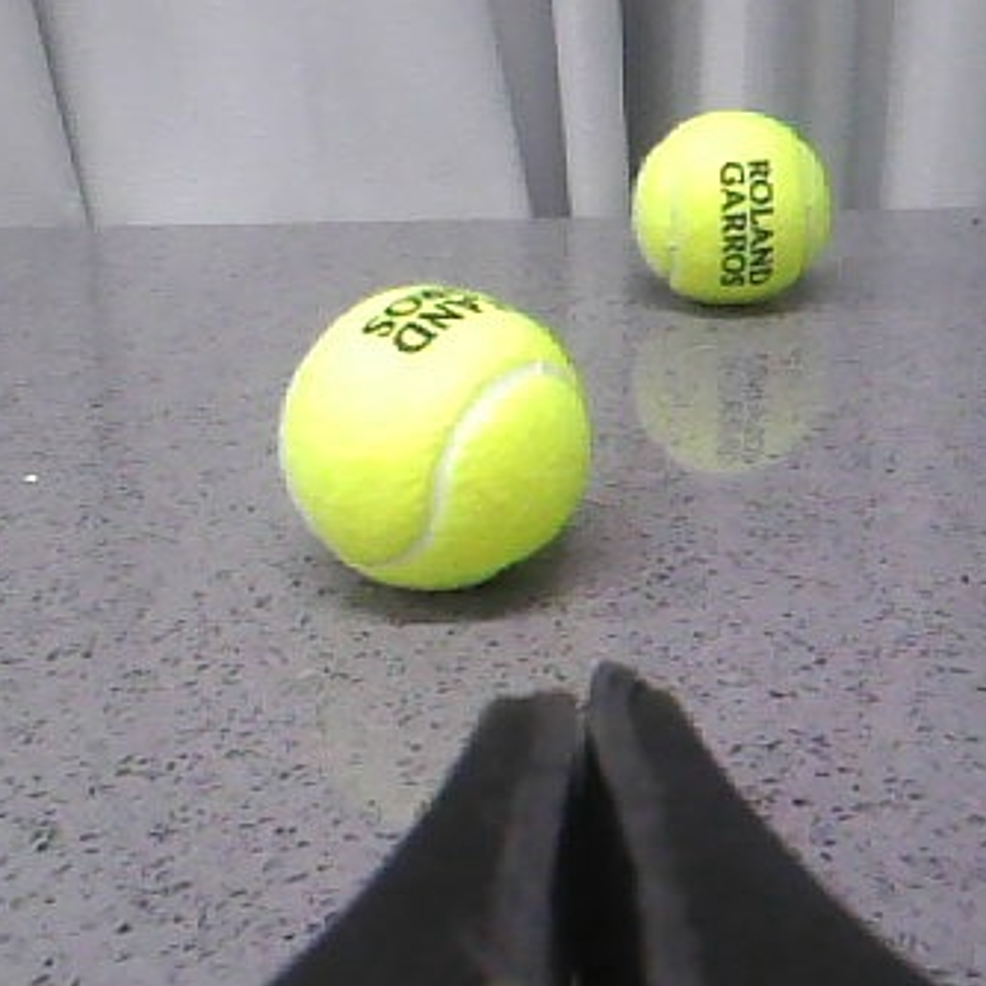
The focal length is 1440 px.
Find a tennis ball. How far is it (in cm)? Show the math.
Location: (435, 414)
Edge pixels: (327, 546), (544, 329)
Apparent size = sqrt((544 - 327)^2 + (546 - 329)^2) = 307 px
True size: about 6.7 cm
Depth = focal length * true size / apparent size = 1440 * 6.7 / 307 = 31.4 cm
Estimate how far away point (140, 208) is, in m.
0.651
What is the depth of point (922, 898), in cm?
23.1
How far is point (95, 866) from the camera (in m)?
0.246
